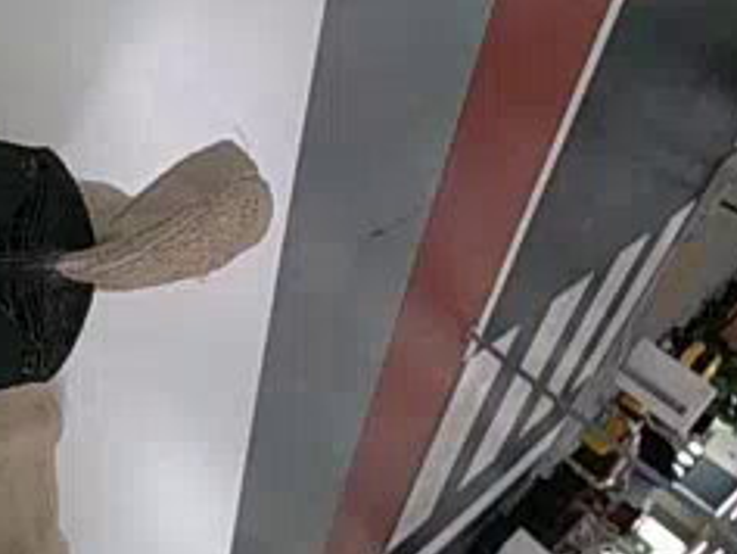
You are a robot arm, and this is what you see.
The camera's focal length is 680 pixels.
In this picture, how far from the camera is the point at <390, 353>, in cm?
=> Roughly 308.5 centimeters from the viewpoint.
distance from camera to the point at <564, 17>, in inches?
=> Roughly 97.2 inches from the viewpoint.
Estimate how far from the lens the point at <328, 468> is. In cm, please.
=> 334.4 centimeters or so.
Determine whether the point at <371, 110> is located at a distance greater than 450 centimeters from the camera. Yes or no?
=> No.
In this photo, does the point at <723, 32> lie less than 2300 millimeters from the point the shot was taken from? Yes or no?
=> No.
